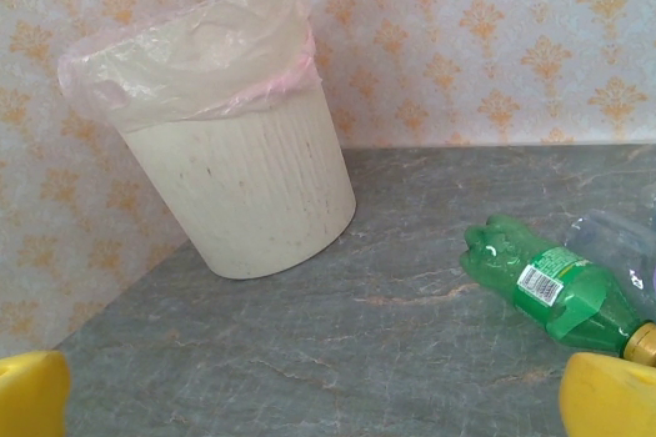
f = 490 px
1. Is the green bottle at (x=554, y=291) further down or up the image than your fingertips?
up
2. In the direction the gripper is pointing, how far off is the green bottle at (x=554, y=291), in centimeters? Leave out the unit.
20.4
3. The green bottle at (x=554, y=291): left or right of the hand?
right
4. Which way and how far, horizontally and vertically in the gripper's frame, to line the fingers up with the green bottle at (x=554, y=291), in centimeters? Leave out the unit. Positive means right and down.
16.5, 13.6
